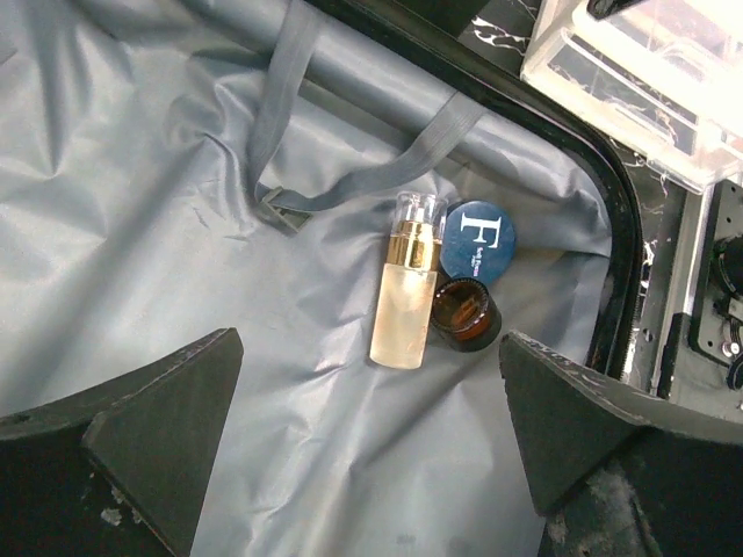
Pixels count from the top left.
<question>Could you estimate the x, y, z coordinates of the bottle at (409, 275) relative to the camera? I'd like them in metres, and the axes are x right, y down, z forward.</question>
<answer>[0.024, -0.005, 0.304]</answer>
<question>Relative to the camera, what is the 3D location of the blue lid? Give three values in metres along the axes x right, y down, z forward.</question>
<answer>[0.078, -0.027, 0.334]</answer>
